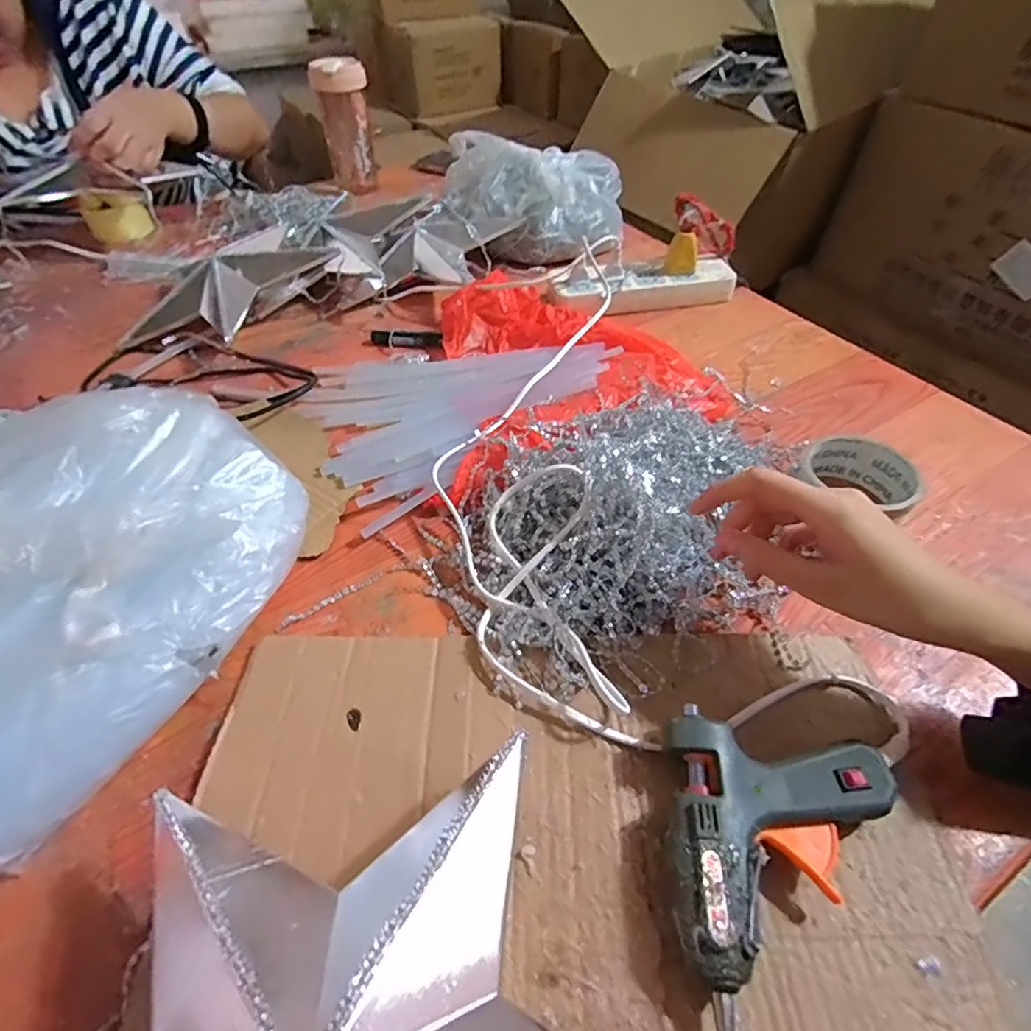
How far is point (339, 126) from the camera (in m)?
0.850
